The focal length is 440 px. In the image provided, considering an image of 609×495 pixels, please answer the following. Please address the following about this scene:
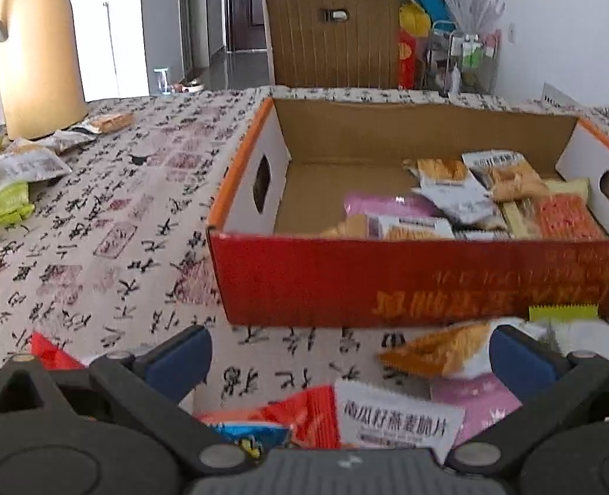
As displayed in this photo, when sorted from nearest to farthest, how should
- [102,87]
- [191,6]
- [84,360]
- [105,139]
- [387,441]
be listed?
[387,441]
[84,360]
[105,139]
[102,87]
[191,6]

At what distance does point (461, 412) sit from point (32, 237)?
363 mm

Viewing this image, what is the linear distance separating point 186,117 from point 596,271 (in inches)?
20.54

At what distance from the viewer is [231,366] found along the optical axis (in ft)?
0.77

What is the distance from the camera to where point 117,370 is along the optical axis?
8.6cm

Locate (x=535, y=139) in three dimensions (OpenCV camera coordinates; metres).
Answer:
(0.237, -0.110, 0.395)

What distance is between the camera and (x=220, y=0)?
388.9 centimetres

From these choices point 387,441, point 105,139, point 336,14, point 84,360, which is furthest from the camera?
point 336,14

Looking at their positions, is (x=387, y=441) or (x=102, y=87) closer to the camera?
(x=387, y=441)

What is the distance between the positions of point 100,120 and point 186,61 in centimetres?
316.8

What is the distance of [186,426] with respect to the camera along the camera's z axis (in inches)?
2.74

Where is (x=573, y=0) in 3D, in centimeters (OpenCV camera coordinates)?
(89.3, -83.7, 109.6)

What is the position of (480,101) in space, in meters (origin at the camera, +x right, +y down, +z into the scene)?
(0.275, -0.230, 0.622)

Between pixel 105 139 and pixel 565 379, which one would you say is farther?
pixel 105 139

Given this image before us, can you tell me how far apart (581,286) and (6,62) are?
2.291 ft

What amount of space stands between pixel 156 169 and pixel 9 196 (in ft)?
0.53

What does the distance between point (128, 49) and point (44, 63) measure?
7.459ft

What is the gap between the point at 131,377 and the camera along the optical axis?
84 mm

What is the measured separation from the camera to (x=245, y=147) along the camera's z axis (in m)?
0.30

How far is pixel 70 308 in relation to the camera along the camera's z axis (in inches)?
10.64

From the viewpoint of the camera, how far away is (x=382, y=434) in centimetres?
18.2

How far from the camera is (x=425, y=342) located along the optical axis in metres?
0.23

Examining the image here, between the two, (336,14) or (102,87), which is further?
(102,87)
